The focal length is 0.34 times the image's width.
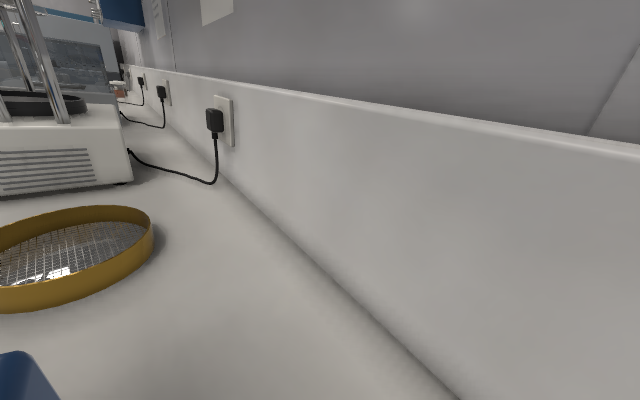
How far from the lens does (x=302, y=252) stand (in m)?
0.326

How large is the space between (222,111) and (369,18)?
1.004ft

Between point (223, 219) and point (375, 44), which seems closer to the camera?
point (375, 44)

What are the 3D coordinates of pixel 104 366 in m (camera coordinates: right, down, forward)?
(-0.163, 0.126, 0.178)

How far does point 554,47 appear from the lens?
14.3 cm

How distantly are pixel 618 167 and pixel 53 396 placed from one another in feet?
0.885

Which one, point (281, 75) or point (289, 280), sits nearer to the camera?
point (289, 280)

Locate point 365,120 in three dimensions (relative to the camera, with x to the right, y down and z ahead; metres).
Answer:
(0.039, -0.068, 0.201)

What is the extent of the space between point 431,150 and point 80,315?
1.070 ft

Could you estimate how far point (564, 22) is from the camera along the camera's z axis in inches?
5.44

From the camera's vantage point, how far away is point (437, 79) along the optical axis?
197 millimetres

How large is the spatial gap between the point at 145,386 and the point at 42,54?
460mm

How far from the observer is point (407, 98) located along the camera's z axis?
0.220 metres

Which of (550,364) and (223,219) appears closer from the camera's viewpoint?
(550,364)

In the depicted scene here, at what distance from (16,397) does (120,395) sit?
10.7cm

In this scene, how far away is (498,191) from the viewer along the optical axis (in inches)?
5.40

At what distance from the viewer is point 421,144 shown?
0.167 metres

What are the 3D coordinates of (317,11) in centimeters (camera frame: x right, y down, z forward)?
(-0.3, -23.0, 28.6)

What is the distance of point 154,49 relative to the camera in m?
1.177

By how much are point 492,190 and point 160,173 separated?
1.931 ft

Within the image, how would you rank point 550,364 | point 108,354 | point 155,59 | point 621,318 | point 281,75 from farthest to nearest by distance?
1. point 155,59
2. point 281,75
3. point 108,354
4. point 550,364
5. point 621,318

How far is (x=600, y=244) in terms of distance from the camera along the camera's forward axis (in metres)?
0.110

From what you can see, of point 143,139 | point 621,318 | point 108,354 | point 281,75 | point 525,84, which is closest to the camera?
point 621,318
